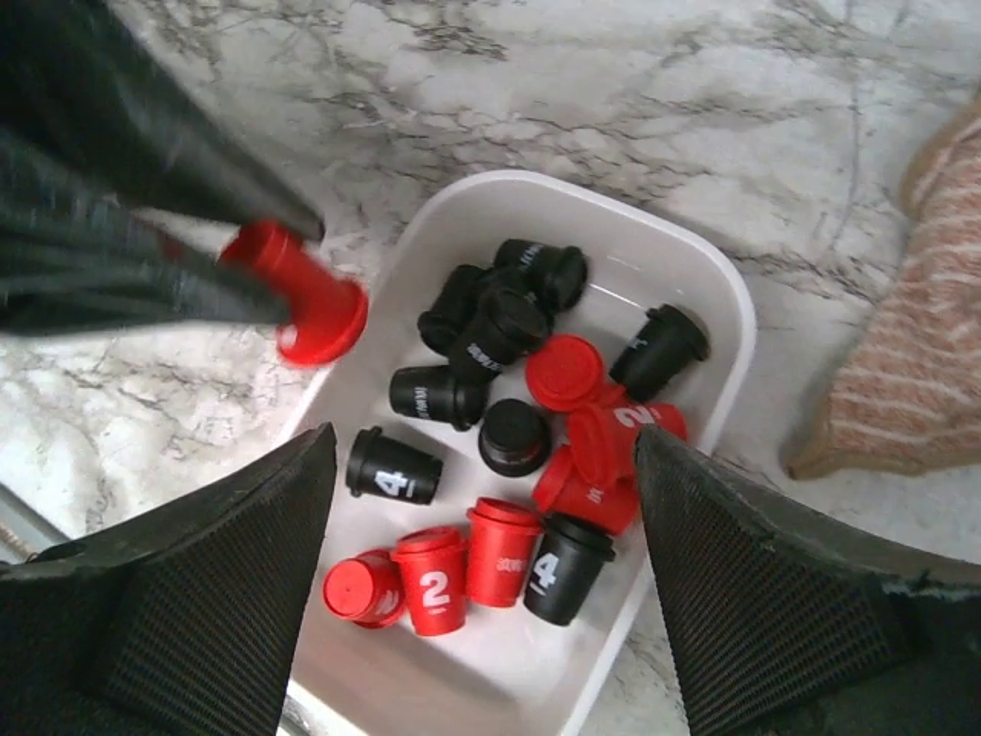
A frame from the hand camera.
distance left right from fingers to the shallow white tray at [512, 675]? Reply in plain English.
With respect to the gripper tips, the lateral displacement of the shallow white tray at [512, 675] is 0.015 metres right.
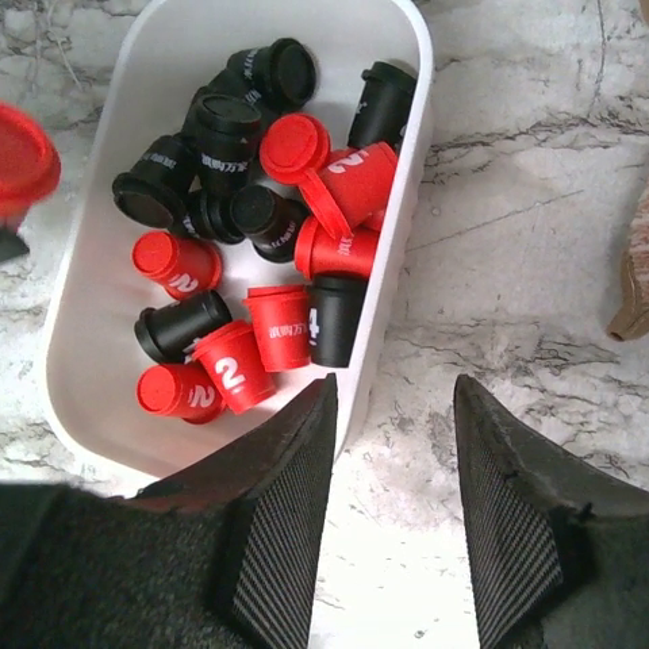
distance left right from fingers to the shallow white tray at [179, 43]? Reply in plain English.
With respect to the gripper tips, the lateral displacement of the shallow white tray at [179, 43] is 0.115 metres left.
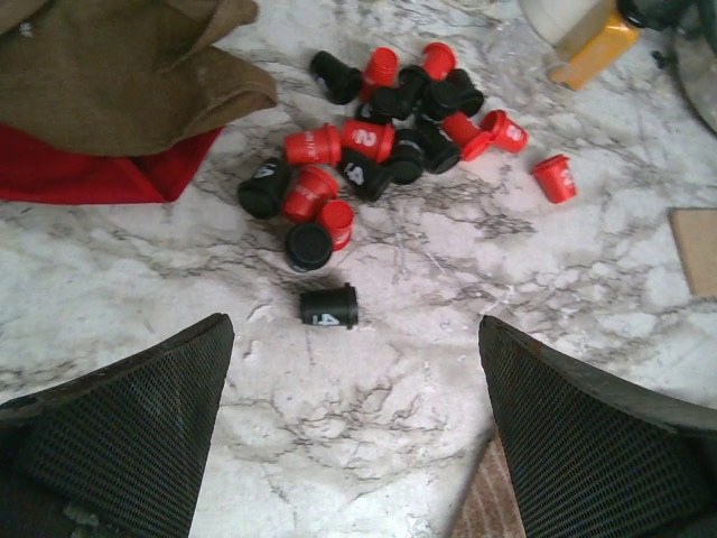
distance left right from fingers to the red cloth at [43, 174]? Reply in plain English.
With respect to the gripper tips, the lateral displacement of the red cloth at [43, 174] is 0.208 metres left.
